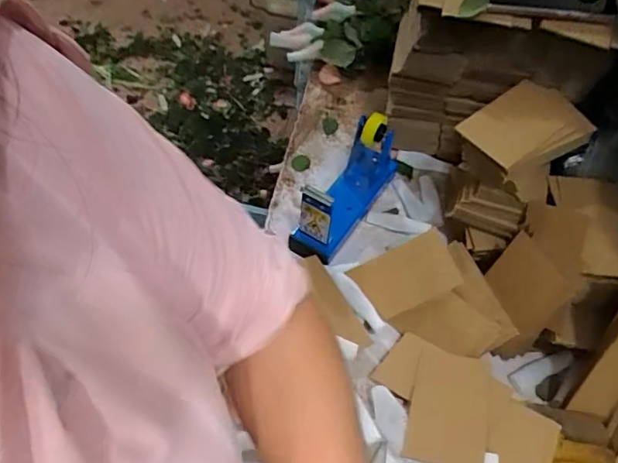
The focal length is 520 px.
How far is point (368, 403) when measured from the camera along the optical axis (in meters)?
0.58

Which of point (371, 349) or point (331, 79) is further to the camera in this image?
point (331, 79)

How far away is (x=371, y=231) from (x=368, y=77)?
41.9 centimetres

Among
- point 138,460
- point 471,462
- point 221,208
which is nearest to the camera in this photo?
point 138,460

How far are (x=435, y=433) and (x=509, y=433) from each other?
77 millimetres

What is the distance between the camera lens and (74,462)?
19.4 centimetres

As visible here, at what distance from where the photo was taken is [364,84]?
1.04m

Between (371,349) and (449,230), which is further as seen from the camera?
(449,230)

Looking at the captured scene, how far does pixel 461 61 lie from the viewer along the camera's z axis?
2.364 ft

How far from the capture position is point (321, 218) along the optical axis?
656mm

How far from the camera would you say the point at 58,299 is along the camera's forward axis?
200 millimetres

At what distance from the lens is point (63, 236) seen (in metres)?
0.20

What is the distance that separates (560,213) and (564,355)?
0.634 feet

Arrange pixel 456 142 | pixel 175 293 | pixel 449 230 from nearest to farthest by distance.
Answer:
pixel 175 293, pixel 449 230, pixel 456 142

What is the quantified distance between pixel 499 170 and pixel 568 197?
4.36 inches

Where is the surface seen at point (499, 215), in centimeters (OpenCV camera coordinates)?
(24.9, -2.1, 66.3)

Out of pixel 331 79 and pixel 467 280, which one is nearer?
pixel 467 280

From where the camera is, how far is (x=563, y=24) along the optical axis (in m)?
0.64

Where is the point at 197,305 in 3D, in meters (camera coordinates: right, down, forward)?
(-0.059, 0.039, 0.278)

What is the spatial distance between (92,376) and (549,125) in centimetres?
59.2

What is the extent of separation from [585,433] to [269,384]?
1.348 feet

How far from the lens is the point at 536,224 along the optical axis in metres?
0.60

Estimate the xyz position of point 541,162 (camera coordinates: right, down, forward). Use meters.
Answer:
(0.286, -0.084, 0.624)
